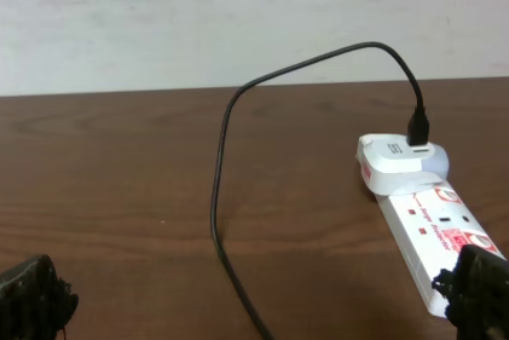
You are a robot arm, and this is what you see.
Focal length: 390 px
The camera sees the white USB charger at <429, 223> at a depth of 30.8 cm.
